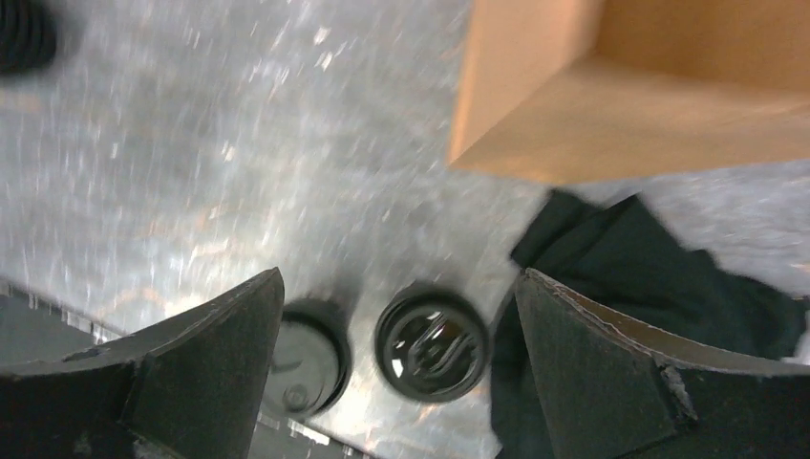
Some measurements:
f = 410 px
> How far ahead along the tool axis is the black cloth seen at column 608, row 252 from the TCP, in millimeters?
145
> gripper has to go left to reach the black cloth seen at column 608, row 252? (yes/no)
no
